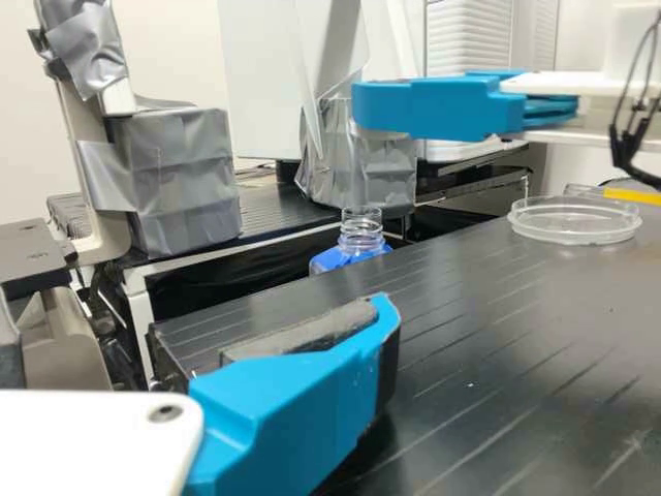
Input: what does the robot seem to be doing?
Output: probably reaching for the bottle, though it's not certain
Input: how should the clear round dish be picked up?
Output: gently, by its rim or sides
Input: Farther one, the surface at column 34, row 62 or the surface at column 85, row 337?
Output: The surface at column 34, row 62.
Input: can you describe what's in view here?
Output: a gripper with blue fingers is over a dark, streaky tabletop, with a clear round dish on the right and a clear bottle with blue on its lower part past the table's edge. behind that there's another dark surface and some equipment wrapped in silver-grey tape, against a pale wall.
